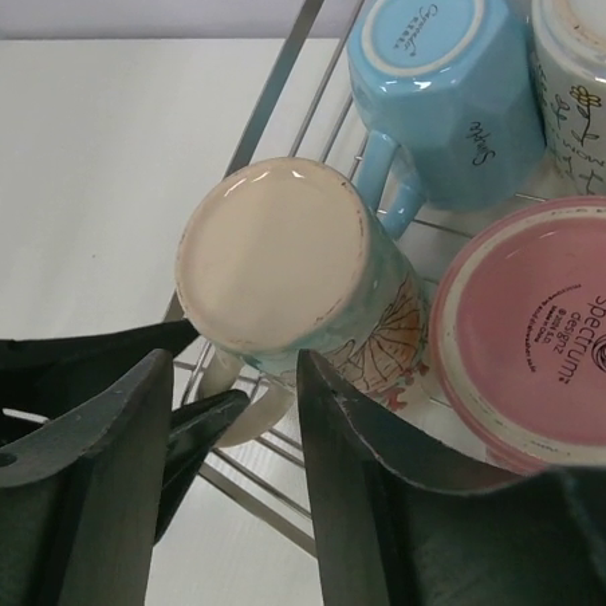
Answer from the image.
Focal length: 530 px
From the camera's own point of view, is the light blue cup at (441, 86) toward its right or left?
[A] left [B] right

B

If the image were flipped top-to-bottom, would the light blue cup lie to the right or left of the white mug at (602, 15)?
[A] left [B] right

A

